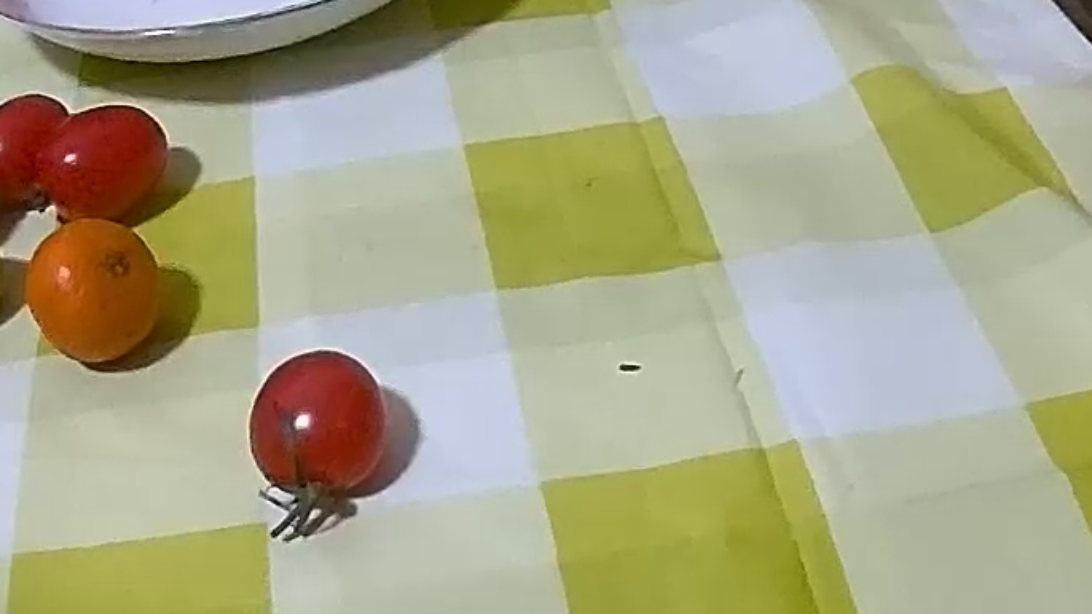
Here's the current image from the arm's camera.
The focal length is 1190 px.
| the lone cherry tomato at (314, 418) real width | 1.1 in. |
